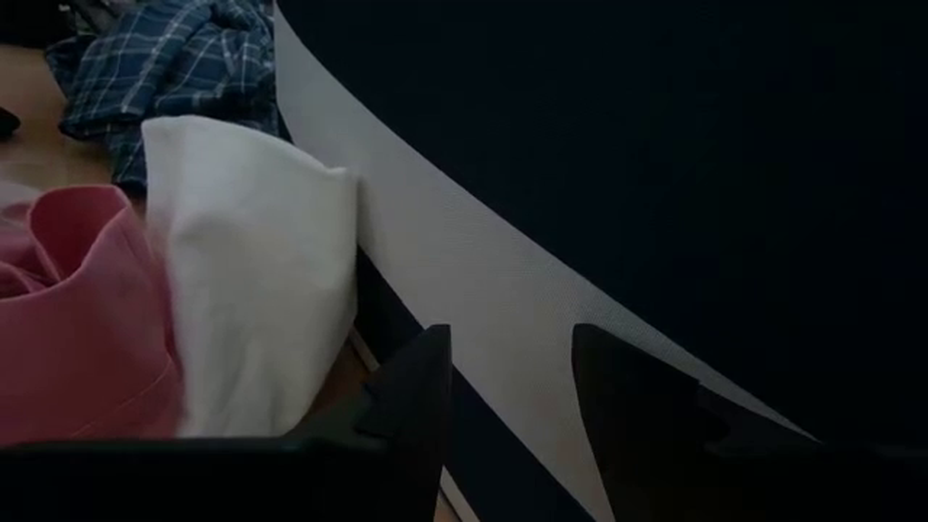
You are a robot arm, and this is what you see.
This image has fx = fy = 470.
> Compute the distance along the gripper's forward axis from the finger tips to the cloth at [250, 218]. (Unit: cm) Leave out the unit.
6.5
> What left/right and up/down correction puts the cloth at [250, 218] dead ahead of the jaws? (Unit: cm) Leave out the unit. Positive means right and down.
[-8.7, -1.2]
